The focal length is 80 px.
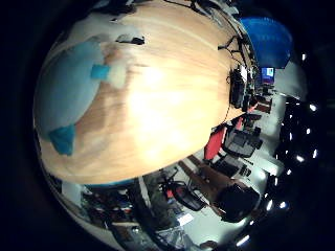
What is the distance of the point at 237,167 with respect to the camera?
1358 millimetres

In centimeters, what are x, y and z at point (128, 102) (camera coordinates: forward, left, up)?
(10.4, 7.1, 1.6)

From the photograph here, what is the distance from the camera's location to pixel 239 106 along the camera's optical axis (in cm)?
41.1

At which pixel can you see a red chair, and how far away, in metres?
(215, 144), 0.932 metres

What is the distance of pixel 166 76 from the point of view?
0.124m

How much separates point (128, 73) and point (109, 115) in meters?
0.066

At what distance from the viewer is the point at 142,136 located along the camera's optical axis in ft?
0.431

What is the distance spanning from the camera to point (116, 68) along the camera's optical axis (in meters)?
0.081

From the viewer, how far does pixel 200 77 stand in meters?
0.167

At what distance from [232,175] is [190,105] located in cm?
227.1

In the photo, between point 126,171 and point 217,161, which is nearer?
point 126,171

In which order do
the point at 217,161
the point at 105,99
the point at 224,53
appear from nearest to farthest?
the point at 105,99
the point at 224,53
the point at 217,161

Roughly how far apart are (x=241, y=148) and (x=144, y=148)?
13.960 ft

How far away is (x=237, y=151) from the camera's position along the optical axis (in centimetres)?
274.8

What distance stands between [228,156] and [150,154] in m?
4.728

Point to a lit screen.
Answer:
[268, 73]

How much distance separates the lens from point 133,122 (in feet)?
0.381

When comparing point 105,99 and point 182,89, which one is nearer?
point 105,99

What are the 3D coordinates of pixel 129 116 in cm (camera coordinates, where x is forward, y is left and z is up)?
(11.0, 7.2, -0.4)
